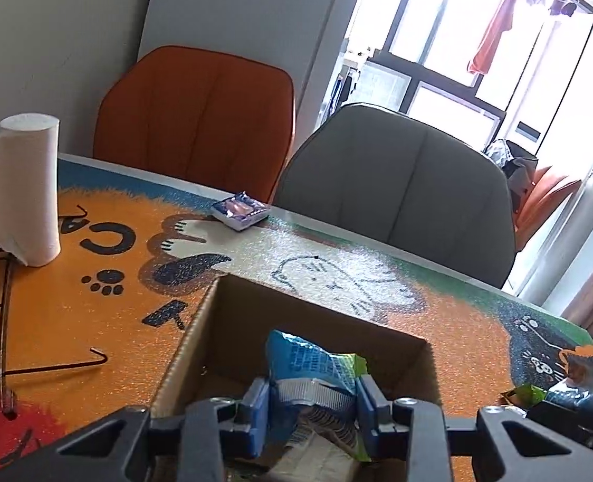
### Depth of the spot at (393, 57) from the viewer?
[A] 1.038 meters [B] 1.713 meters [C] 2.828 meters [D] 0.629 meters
[C]

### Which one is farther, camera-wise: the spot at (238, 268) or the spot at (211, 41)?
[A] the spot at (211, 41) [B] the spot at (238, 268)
[A]

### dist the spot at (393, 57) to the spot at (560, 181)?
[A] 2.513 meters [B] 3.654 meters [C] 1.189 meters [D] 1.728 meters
[D]

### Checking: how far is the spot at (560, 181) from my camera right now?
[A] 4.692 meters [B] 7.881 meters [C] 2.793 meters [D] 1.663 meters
[D]

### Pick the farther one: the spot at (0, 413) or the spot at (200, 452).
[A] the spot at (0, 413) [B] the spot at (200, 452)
[A]

